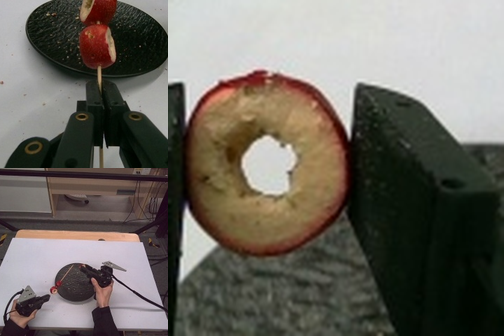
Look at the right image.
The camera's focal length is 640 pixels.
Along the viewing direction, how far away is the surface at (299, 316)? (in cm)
23.3

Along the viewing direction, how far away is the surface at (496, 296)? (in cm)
7.4

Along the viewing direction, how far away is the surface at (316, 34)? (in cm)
39.5

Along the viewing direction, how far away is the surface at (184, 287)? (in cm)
25.3

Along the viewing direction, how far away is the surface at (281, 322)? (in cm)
23.4

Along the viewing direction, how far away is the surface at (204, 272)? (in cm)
25.4

